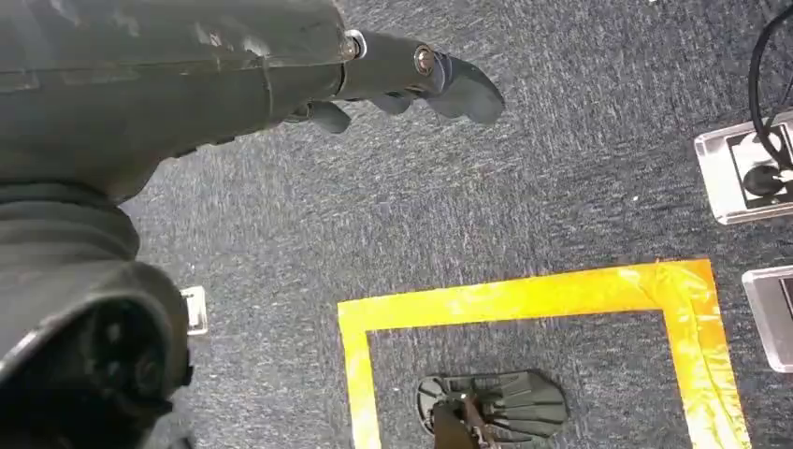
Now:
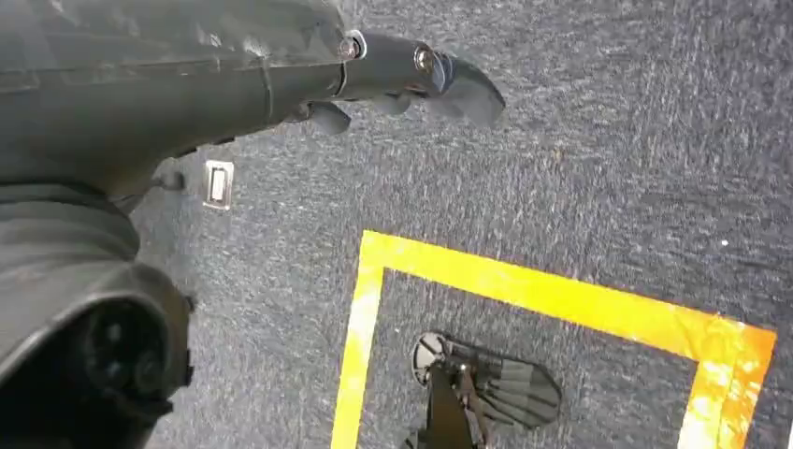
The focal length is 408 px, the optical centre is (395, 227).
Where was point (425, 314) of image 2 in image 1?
[416, 363]
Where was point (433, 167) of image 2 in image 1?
[381, 224]
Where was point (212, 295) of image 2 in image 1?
[209, 426]
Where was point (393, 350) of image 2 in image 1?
[398, 411]
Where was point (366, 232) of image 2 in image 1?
[339, 304]
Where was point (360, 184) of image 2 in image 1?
[322, 262]
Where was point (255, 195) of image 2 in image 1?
[230, 308]
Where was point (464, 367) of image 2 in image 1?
[464, 396]
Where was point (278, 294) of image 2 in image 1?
[274, 398]
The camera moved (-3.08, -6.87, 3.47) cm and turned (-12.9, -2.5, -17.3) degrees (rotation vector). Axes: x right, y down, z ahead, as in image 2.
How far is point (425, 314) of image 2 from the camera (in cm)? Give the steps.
Match in image 1: (416, 363)
Lens distortion: small
Without the rotation = (416, 363) rotated by (12.9, 2.5, 17.3) degrees = (406, 271)
Disparity in y = 271 - 314 = -43 px
Pixels from centre = 271 - 227 = 44 px
Depth = (focal length · move down - pixels from centre · move ahead) / disparity = (408 · (-6.87) - 44 · 3.47) / (-43) = (-2802.96 - 152.68) / (-43) = -2955.64 / (-43) = 68.7 cm
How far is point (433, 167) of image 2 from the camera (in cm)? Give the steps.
Match in image 1: (381, 224)
Lens distortion: small
Without the rotation = (381, 224) rotated by (12.9, 2.5, 17.3) degrees = (414, 130)
Disparity in y = 130 - 167 = -37 px
Pixels from centre = 130 - 227 = -97 px
Depth = (focal length · move down - pixels from centre · move ahead) / disparity = (408 · (-6.87) - (-97) · 3.47) / (-37) = (-2802.96 - (-336.59)) / (-37) = -2466.37 / (-37) = 66.7 cm
